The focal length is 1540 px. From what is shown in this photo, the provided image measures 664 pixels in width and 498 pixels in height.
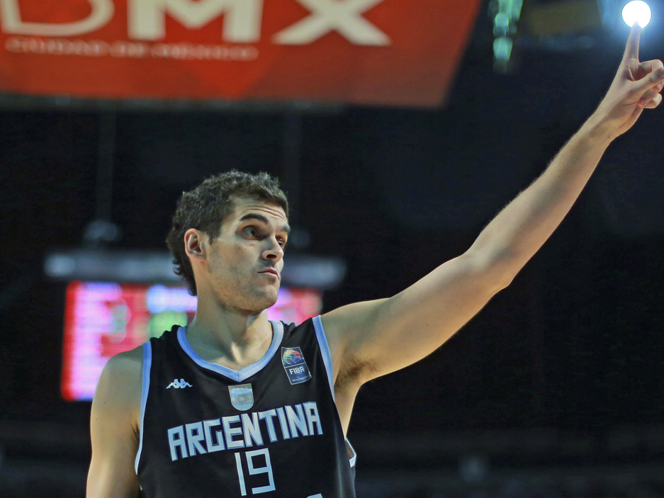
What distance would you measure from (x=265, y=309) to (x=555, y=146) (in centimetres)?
1319

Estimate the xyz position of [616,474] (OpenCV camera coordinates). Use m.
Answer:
(3.50, 2.77, 18.93)

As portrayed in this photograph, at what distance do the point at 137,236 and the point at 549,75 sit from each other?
222 inches

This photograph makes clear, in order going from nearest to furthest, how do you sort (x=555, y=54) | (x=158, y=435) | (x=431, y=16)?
(x=158, y=435) → (x=431, y=16) → (x=555, y=54)

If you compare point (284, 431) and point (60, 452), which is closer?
point (284, 431)

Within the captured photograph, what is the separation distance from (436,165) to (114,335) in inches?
240

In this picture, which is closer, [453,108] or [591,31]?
[591,31]

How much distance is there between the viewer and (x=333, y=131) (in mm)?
19093

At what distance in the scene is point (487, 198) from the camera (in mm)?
18503

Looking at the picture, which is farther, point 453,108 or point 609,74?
point 453,108

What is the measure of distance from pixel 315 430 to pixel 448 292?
54 centimetres

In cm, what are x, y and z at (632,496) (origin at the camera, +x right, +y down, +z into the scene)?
(362, 298, 1852)

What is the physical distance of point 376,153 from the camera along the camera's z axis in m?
18.8

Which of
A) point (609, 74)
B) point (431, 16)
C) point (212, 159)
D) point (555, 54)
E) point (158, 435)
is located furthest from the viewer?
point (212, 159)

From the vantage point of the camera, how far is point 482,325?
1919cm

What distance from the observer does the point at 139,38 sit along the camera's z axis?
322 inches

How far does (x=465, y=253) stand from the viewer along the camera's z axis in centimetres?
431

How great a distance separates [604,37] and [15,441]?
1169 cm

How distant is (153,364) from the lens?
4508mm

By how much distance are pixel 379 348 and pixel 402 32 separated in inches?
150

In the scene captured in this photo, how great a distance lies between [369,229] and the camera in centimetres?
1934

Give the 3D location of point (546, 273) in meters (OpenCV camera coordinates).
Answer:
(2.58, 0.29, 18.58)

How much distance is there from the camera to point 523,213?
4118 mm
